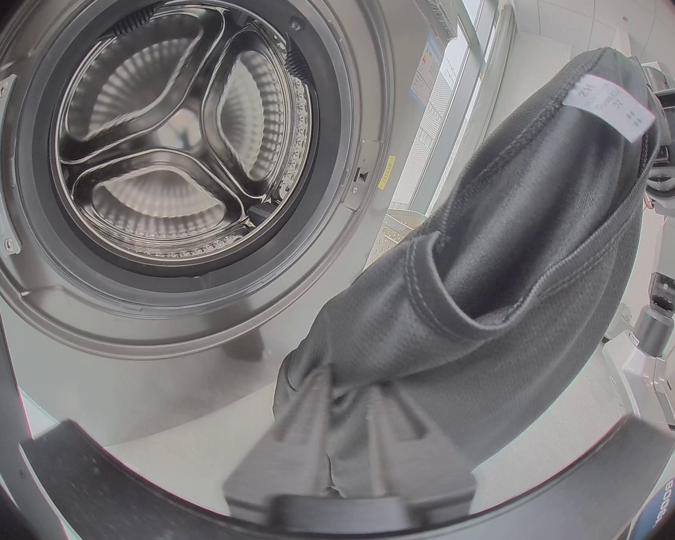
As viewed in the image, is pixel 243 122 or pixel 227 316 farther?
pixel 243 122

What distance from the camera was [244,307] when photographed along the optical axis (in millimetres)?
254

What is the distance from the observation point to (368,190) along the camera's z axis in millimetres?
293

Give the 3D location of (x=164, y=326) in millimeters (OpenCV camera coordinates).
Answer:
(-190, 64, 183)

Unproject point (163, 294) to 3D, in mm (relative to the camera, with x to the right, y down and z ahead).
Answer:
(-178, 27, 171)

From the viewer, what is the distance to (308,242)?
10.74 inches

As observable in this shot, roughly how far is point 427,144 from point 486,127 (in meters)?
0.746

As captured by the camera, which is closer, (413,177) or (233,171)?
(233,171)

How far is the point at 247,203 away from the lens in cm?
47.2

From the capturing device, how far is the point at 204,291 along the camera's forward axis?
20.5cm

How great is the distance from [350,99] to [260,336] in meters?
0.346

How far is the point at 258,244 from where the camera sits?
0.287 meters

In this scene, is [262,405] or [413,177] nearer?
[262,405]

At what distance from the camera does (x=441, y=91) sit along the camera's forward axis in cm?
118.4

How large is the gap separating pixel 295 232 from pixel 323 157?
10.5 cm

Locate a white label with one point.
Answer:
(609, 105)

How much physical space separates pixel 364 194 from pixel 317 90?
15.7cm

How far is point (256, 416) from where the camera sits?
367 millimetres
